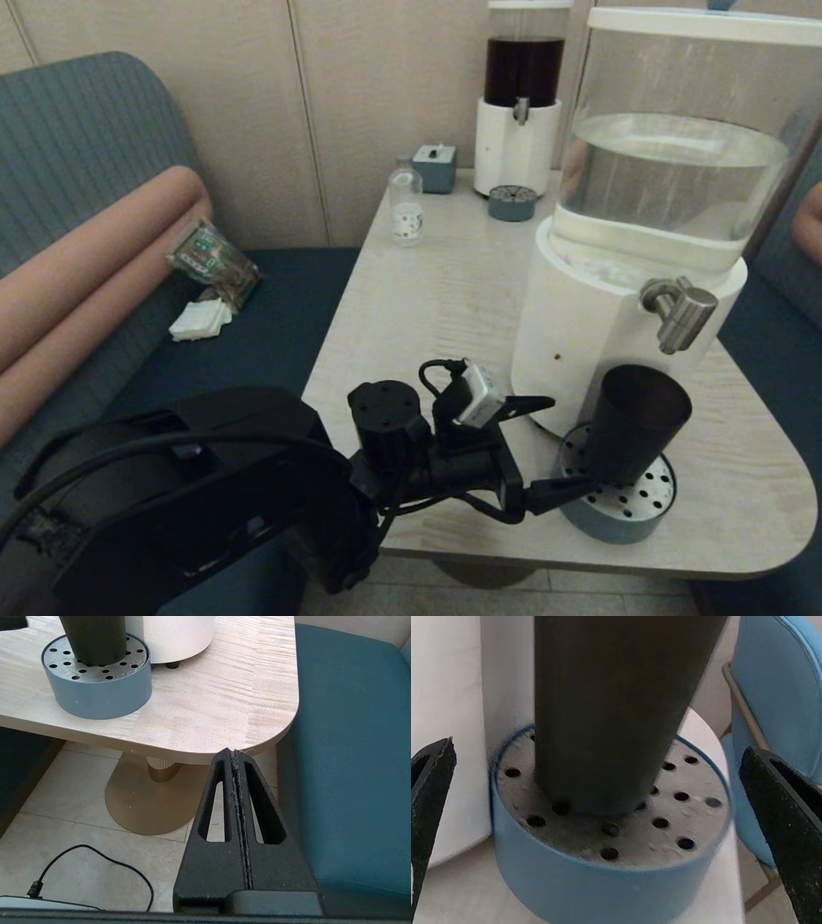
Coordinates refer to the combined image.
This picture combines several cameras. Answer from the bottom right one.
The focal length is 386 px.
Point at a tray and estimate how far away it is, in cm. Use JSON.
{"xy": [599, 899], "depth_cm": 15.7}
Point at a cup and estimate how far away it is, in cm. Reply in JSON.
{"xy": [622, 667], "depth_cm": 12.7}
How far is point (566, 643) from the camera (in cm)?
12.9
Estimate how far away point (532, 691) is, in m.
0.20
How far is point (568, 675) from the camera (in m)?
0.14
